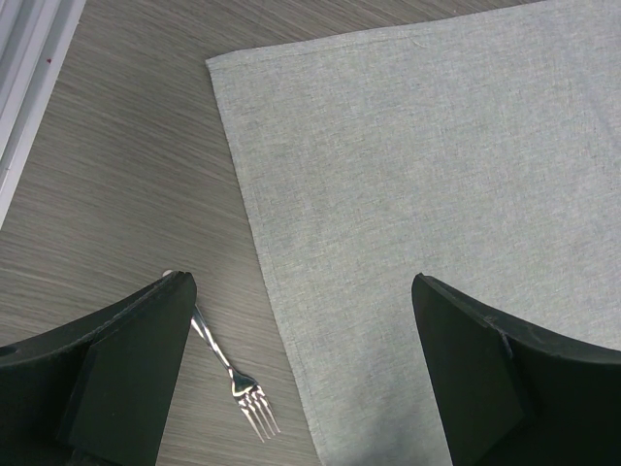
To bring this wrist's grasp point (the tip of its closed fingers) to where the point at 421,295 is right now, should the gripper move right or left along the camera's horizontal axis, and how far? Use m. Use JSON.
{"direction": "right", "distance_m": 0.043}

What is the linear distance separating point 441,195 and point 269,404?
0.244 meters

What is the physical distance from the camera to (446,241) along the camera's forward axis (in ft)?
1.175

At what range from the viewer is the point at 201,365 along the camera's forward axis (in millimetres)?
319

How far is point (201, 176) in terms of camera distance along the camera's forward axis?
1.006 ft

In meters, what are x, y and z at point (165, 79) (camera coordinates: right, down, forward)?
(-0.114, -0.122, 0.295)

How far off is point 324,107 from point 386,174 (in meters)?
0.080

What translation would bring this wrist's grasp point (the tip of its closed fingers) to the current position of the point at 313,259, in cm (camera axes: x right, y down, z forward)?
(0.5, 0.3, 18.3)

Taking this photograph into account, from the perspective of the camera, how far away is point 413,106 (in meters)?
0.340

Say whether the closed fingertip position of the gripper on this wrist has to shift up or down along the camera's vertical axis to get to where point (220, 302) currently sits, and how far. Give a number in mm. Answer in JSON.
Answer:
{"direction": "down", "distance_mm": 38}

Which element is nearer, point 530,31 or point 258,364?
point 258,364

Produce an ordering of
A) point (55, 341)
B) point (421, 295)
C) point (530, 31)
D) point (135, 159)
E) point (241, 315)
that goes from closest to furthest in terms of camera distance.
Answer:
point (55, 341)
point (421, 295)
point (135, 159)
point (241, 315)
point (530, 31)

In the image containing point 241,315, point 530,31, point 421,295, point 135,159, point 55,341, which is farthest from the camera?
point 530,31

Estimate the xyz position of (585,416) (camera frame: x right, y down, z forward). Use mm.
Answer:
(43, 28, 59)

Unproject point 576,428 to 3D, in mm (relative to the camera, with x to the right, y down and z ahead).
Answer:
(44, 32, 62)

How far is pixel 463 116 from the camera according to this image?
35.1 centimetres

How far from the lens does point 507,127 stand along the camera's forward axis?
36.1cm

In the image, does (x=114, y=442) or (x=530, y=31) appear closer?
(x=114, y=442)

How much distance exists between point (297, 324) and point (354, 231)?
0.096 m

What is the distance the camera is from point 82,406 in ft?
0.249

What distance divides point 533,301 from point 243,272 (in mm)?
293

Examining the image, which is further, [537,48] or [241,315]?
[537,48]

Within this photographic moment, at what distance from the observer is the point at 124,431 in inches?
3.66

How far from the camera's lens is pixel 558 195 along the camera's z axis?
0.380 m

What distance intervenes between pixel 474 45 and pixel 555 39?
8.9 centimetres

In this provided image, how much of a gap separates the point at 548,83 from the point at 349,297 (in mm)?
284

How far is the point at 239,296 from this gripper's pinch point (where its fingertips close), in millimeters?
185
